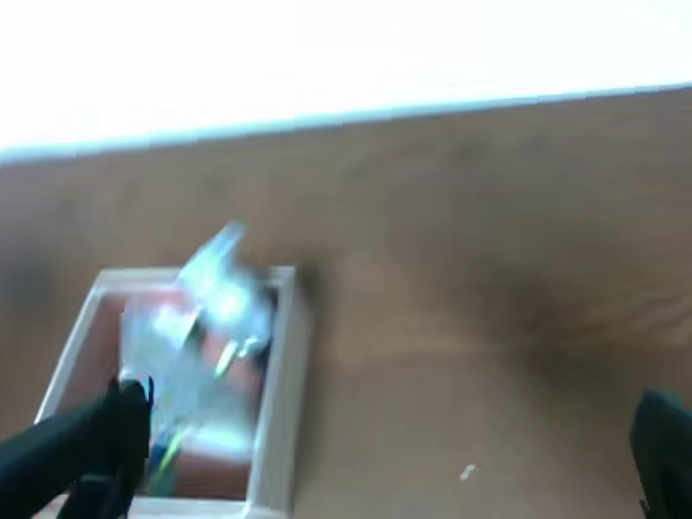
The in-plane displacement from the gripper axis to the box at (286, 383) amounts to 0.09 meters to the left and 0.21 meters down.
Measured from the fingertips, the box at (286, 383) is 0.34 meters away.
